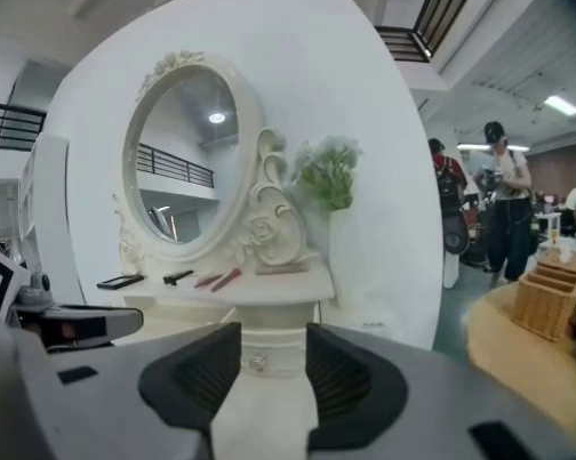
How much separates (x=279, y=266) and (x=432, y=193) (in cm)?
40.3

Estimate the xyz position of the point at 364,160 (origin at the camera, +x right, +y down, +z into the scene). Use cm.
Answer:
(16.9, -15.4, 35.6)

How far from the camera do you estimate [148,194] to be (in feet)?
1.527

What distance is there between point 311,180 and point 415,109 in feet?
1.179

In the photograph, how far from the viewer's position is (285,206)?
36.8cm

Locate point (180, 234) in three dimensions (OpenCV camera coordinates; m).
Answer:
(-0.310, 0.012, 0.442)

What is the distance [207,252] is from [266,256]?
0.153m

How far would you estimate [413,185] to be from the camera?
1.152ft

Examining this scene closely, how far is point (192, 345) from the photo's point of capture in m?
0.057

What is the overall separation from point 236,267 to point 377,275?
332 millimetres

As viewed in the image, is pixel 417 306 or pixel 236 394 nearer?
pixel 236 394

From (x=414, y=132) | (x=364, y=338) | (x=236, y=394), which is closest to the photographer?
(x=364, y=338)

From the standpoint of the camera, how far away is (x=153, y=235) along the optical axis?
442 millimetres

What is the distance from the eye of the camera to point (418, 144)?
1.136ft

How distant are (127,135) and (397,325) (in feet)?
2.997

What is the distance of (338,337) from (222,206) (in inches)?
14.54

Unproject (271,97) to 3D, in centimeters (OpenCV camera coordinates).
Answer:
(-3.5, -32.2, 36.1)

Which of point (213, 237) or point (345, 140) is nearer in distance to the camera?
point (345, 140)

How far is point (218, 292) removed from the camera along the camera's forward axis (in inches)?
11.67

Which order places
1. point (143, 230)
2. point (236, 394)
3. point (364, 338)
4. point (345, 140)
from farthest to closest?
point (143, 230), point (345, 140), point (236, 394), point (364, 338)

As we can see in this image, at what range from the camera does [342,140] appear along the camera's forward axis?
0.263 m

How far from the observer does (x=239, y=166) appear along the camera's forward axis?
0.369 m
